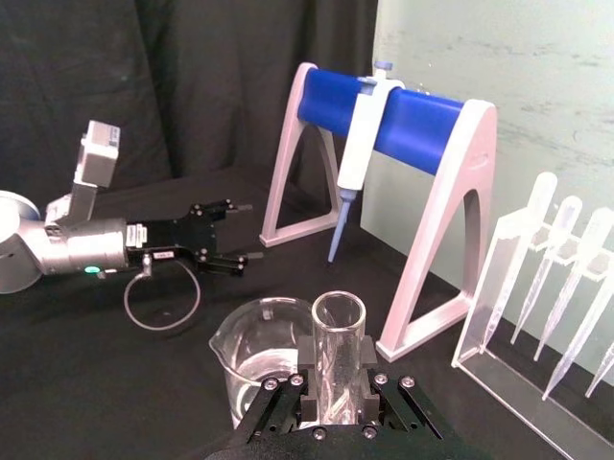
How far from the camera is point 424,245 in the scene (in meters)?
0.37

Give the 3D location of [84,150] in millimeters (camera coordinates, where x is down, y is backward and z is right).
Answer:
(-64, -301, -178)

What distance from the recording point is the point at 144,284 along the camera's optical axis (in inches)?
20.65

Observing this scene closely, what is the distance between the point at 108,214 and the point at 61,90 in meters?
0.23

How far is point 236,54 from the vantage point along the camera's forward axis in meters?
0.78

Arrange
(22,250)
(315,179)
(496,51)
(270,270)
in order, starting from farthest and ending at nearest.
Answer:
(315,179) > (496,51) > (270,270) > (22,250)

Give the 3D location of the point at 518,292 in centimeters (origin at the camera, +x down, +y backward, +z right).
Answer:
(12.7, -76.9, 43.5)

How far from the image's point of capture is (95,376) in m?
0.40

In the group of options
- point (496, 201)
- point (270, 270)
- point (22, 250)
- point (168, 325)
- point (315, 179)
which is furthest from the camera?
point (315, 179)

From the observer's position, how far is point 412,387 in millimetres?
134

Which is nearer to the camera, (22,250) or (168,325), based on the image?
(22,250)

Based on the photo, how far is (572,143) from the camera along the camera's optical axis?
620 mm

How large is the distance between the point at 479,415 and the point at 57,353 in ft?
1.50

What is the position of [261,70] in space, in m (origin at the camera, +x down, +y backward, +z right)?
(-0.350, -0.821, -0.098)

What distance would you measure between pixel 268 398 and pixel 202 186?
73.8 cm

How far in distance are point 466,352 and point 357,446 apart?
36.5 centimetres

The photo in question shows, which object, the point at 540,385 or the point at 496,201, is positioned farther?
the point at 496,201

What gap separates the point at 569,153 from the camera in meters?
0.63

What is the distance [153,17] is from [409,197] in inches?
26.90

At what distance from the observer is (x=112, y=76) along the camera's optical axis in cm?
68.0

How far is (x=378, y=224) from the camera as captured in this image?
1.09m

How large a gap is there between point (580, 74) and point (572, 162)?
138 mm

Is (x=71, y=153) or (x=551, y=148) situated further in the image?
(x=71, y=153)
